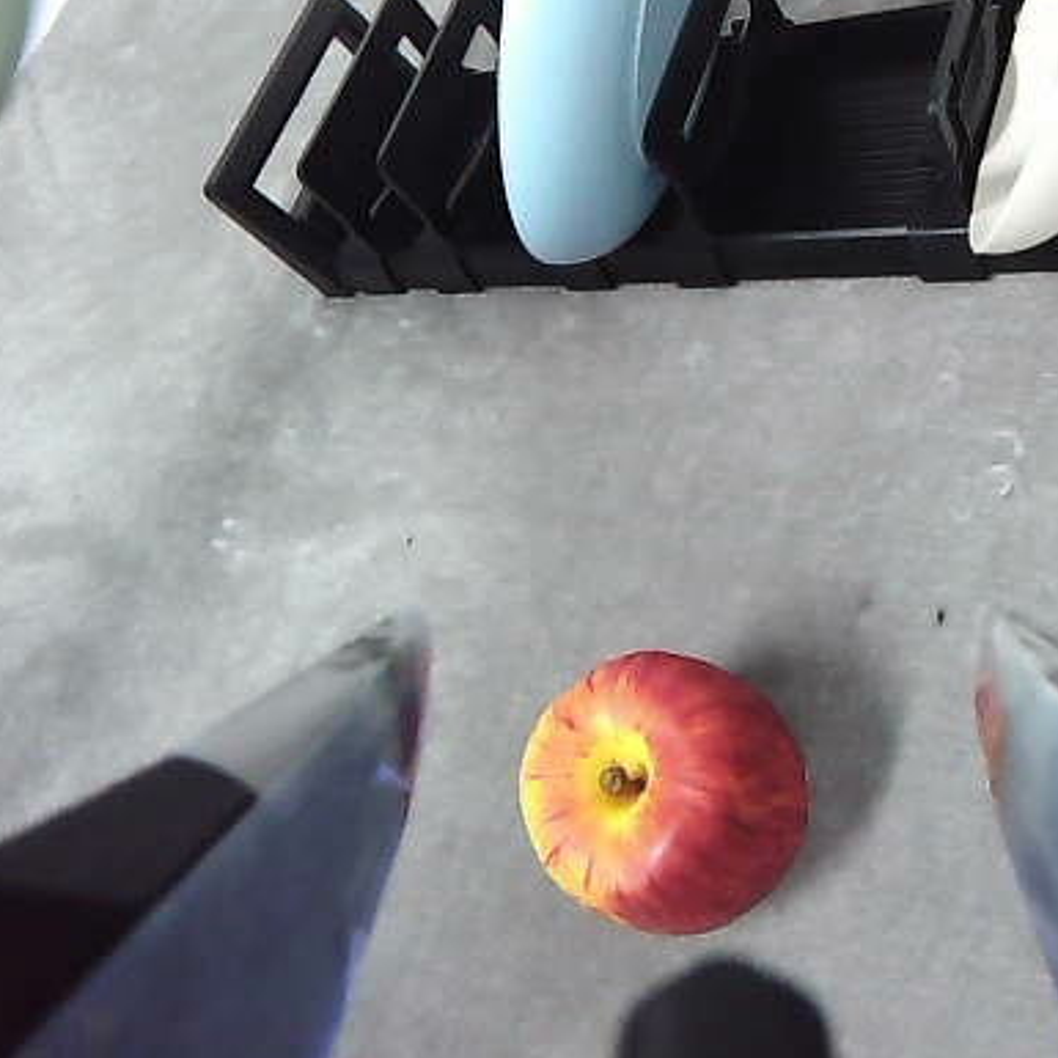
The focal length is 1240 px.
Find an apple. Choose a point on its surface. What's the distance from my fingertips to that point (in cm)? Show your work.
Where the fingertips would meet: at (705, 642), depth: about 13.4 cm
Apple: at (663, 776), depth: about 30.5 cm
Ahead = object depth - fingertip depth = 30.5 - 13.4 = 17.1 cm
Right of the fingertips: about -1.0 cm
Down from the fingertips: about 6.6 cm
Total distance = sqrt(ahead^2 + right^2 + down^2) = sqrt(17.1^2 + (-1.0)^2 + 6.6^2) = 18.4 cm
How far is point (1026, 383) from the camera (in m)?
0.387
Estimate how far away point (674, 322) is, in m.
0.470
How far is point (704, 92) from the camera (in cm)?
47.5
